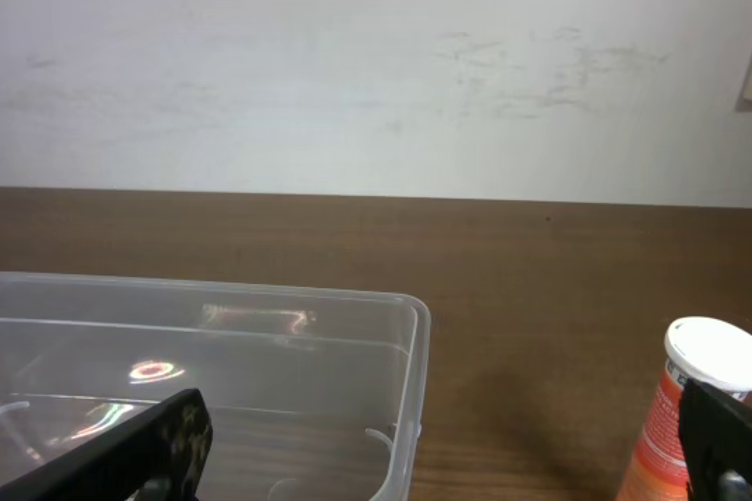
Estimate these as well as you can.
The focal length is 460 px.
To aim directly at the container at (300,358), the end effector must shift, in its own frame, down.
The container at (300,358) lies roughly 19.7 cm from the fingertips.
